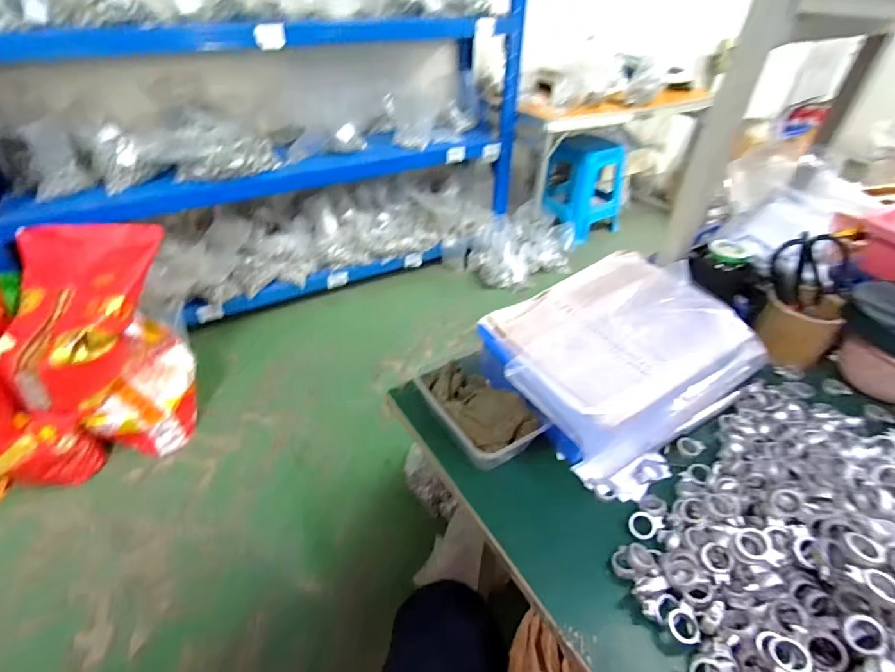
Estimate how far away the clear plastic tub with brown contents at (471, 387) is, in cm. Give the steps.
Edge pixels: (446, 362), (519, 454)
Actual size ≈ 14.4 cm
Size in pixels = √((519 - 446)² + (454 - 362)²) = 117 px
Focal length ≈ 450 px
Depth = focal length × actual size / size in pixels = 450 × 14.4 / 117 = 55.4 cm
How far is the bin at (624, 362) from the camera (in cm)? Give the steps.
Edge pixels: (478, 321), (644, 489)
Actual size ≈ 30.3 cm
Size in pixels = √((644 - 478)² + (489 - 321)²) = 236 px
Depth = focal length × actual size / size in pixels = 450 × 30.3 / 236 = 57.8 cm
